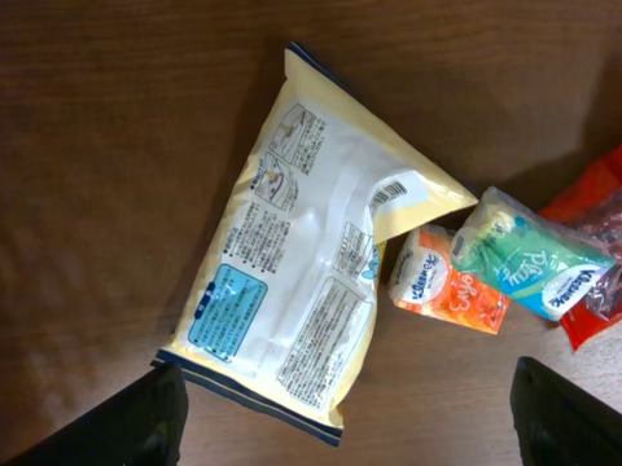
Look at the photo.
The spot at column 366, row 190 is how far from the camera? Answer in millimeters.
about 214 millimeters
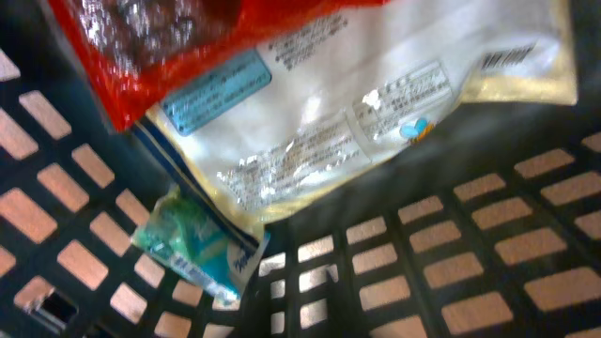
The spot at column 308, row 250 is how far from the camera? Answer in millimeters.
about 190 millimeters
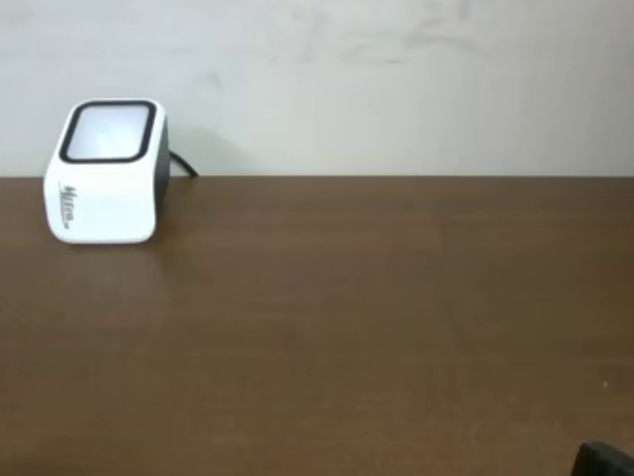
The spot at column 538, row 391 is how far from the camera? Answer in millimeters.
about 357 millimeters
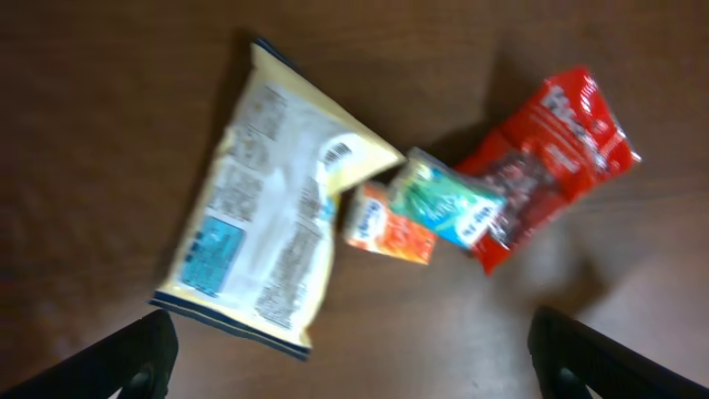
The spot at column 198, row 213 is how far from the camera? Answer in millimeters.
about 283 millimeters
